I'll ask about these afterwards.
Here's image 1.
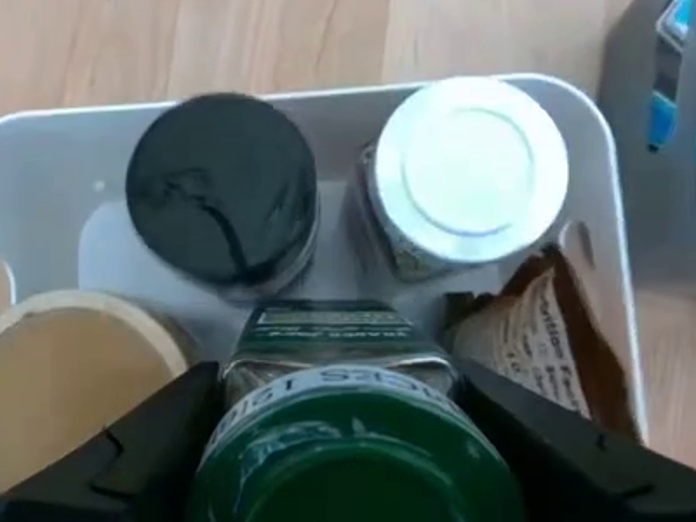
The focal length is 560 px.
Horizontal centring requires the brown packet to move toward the left.
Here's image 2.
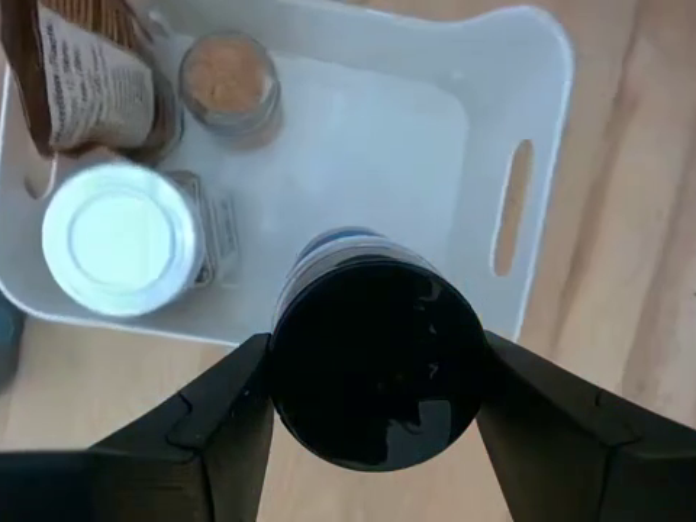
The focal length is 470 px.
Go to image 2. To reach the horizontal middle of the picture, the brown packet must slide right.
